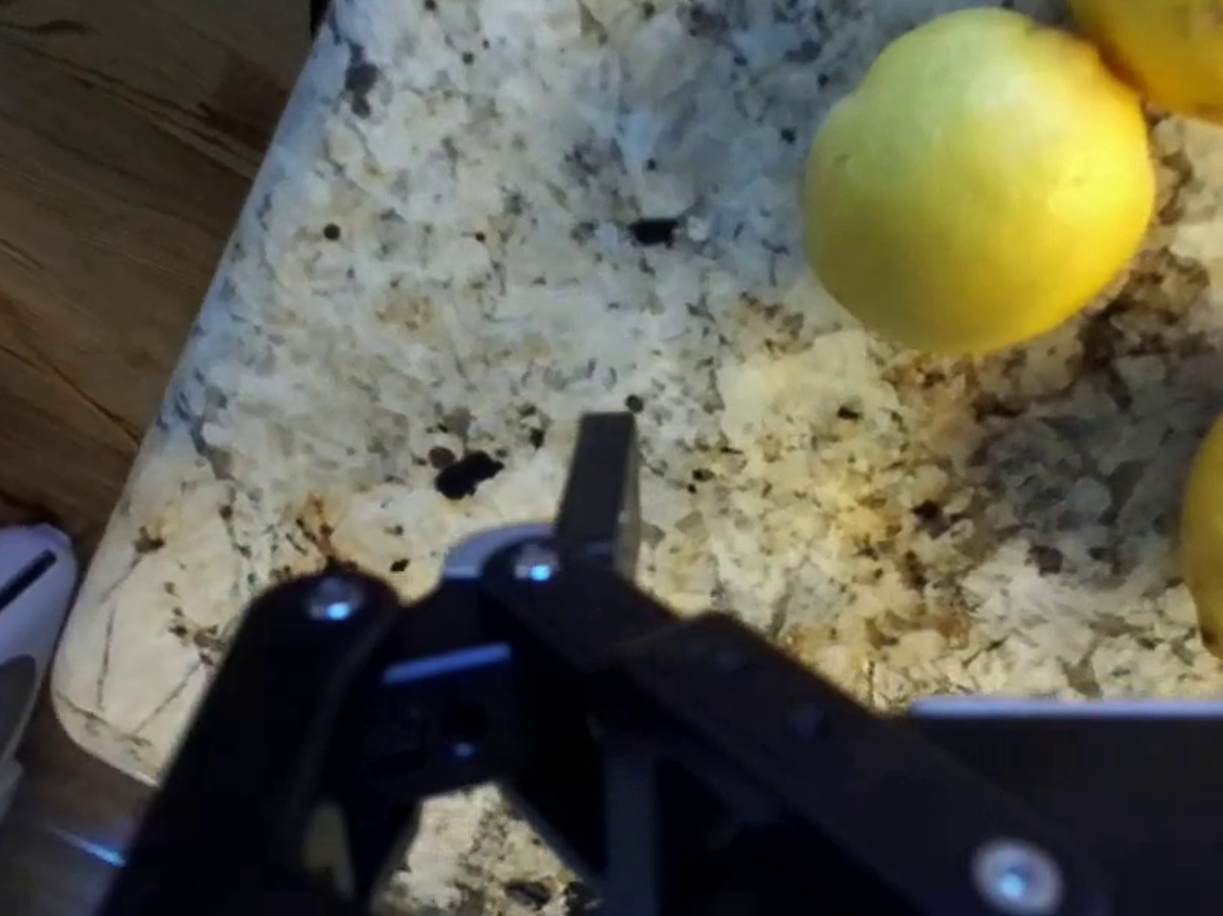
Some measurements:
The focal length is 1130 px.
The yellow lemon at (981, 179) is approximately 6.1cm in width.
